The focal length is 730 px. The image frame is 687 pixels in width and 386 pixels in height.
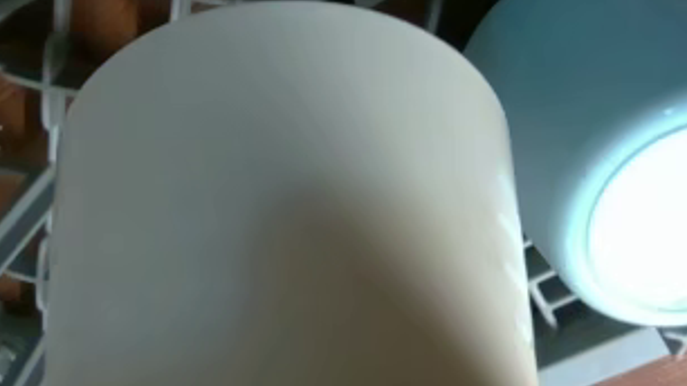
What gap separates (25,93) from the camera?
24.4 centimetres

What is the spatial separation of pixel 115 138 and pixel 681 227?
0.380ft

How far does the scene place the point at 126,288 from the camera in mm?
75

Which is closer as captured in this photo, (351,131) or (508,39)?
(351,131)

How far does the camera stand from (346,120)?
80 millimetres

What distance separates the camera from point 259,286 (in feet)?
0.234

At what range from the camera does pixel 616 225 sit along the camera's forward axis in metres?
0.149

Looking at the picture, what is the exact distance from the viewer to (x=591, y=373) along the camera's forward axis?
10.56 inches

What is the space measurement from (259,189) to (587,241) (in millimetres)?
96

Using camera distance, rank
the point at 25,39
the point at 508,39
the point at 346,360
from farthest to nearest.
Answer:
the point at 25,39
the point at 508,39
the point at 346,360

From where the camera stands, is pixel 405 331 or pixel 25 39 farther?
pixel 25 39

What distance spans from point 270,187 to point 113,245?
0.019 meters

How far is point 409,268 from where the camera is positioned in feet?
0.250

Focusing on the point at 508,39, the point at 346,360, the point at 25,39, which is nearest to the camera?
the point at 346,360

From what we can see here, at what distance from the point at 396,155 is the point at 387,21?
18 mm

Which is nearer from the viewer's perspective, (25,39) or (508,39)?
(508,39)

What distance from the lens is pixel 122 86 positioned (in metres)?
0.085

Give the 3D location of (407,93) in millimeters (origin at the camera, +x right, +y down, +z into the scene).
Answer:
(7, -11, 85)

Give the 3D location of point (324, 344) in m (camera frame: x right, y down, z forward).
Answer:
(-0.002, 0.015, 0.070)

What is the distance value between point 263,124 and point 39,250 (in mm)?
218

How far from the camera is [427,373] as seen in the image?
7.3 cm

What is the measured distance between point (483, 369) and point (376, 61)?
3.6cm

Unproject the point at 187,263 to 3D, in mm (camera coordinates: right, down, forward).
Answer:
(-16, 7, 73)
